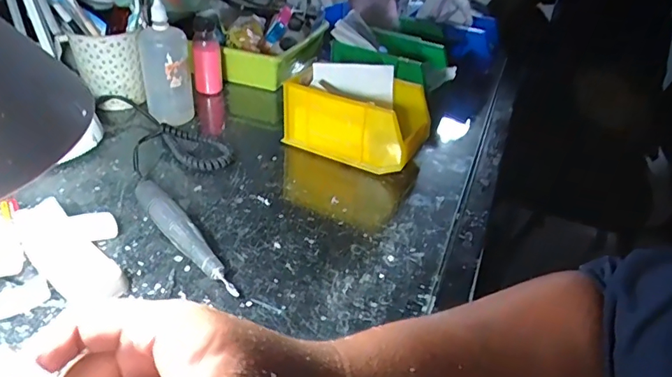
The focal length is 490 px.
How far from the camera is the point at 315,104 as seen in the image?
23.32 inches

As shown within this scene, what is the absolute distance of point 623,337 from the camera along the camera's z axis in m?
0.324

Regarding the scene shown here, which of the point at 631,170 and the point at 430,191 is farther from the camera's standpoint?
the point at 631,170

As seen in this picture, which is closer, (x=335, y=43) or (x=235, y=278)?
(x=235, y=278)

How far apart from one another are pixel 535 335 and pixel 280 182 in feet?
1.104

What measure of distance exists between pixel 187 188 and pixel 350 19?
371mm

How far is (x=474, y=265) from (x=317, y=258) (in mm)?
153

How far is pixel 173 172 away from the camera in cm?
58.9

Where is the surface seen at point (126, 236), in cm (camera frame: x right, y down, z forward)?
(-20.7, 4.8, 48.8)

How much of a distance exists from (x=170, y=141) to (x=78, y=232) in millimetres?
189

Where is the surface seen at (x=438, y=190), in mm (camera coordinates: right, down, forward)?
(122, 2, 586)

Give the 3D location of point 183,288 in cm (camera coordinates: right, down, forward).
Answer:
(-13.6, 8.9, 43.9)

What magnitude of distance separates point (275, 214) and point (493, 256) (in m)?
0.892

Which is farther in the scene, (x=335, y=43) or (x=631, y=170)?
(x=631, y=170)

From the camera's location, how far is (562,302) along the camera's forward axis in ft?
1.159

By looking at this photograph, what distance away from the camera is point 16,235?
44.6cm

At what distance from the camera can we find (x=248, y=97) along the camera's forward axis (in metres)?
0.793

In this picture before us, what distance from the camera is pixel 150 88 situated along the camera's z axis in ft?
2.142

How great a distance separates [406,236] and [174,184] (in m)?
0.270

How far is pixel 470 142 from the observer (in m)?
0.691

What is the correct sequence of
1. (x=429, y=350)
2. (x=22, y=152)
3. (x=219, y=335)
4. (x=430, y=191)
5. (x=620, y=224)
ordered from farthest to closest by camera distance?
(x=620, y=224), (x=430, y=191), (x=429, y=350), (x=219, y=335), (x=22, y=152)

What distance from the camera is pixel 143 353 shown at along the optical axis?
24.1cm

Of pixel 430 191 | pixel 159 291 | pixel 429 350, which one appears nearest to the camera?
pixel 429 350
